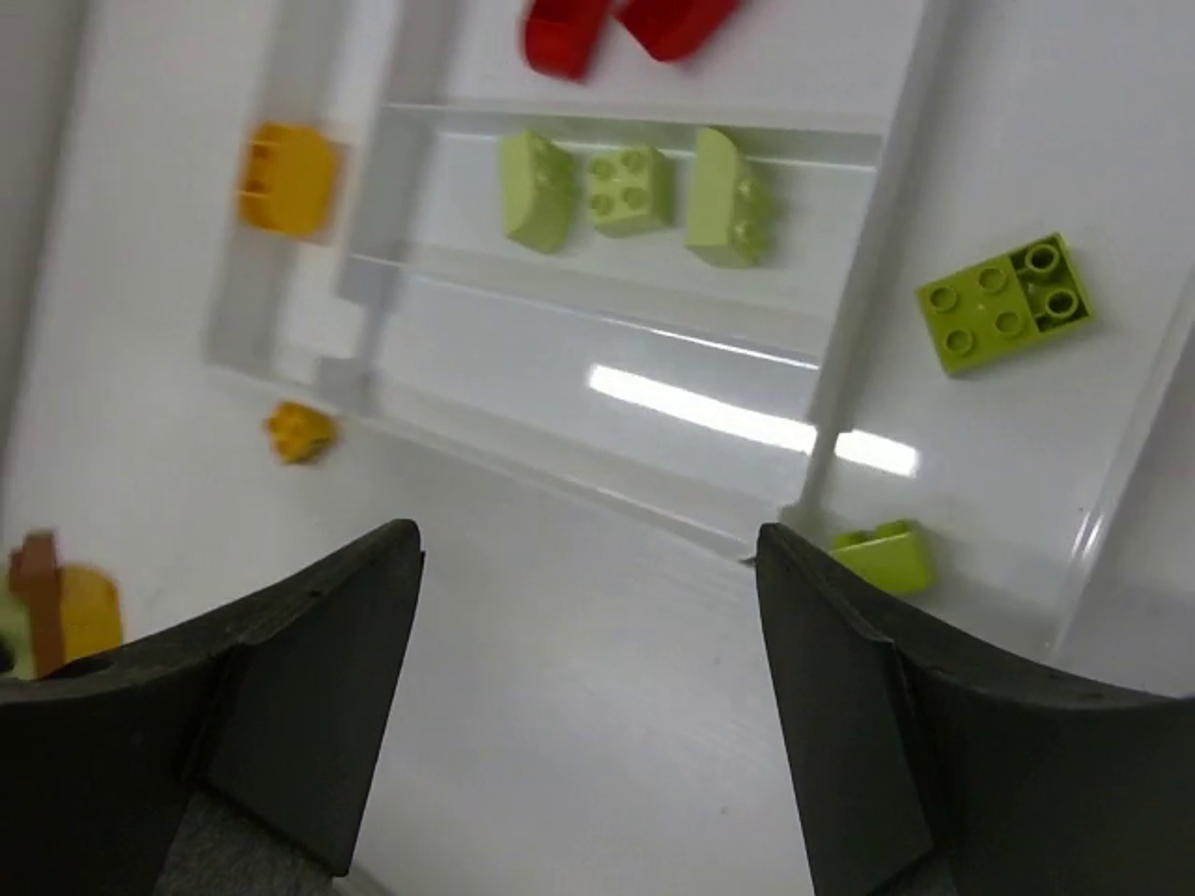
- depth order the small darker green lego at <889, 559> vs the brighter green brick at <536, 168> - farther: the brighter green brick
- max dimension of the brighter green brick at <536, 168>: 5.3 centimeters
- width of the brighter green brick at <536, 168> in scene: 3.5 centimeters
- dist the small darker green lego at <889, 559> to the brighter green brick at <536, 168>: 22.3 centimeters
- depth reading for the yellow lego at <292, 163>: 41.5 centimeters
